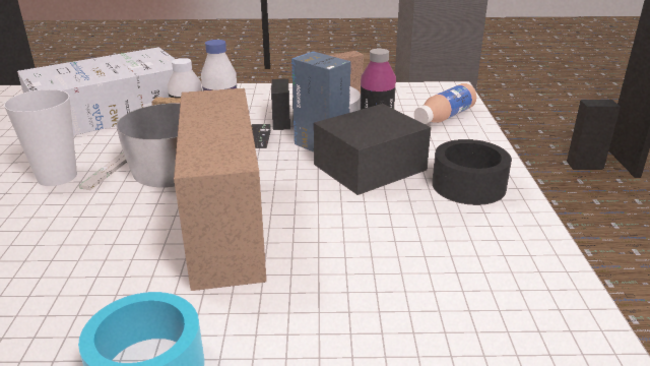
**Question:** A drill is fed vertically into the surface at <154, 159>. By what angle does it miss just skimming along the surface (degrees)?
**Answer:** Approx. 6 degrees.

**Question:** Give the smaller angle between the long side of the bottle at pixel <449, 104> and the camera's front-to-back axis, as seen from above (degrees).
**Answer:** Approx. 45 degrees.

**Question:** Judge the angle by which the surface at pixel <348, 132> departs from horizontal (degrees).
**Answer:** Approx. 0 degrees.

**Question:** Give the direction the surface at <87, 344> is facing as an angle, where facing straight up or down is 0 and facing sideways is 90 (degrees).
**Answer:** Approx. 0 degrees.

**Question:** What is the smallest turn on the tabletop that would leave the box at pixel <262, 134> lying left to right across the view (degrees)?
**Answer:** Approx. 89 degrees.

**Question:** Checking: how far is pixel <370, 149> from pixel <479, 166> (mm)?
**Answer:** Approx. 176 mm.

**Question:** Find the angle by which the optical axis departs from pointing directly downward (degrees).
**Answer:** Approx. 60 degrees.

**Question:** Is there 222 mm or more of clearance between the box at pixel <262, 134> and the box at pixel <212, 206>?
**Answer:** No.

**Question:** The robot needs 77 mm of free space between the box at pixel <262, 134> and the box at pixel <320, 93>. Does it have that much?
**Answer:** No.

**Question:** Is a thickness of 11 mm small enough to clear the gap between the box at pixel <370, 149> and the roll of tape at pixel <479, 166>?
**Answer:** Yes.

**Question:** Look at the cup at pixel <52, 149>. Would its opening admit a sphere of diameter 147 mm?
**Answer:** No.

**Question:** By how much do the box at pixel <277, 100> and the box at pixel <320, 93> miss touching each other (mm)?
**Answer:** Approx. 45 mm.

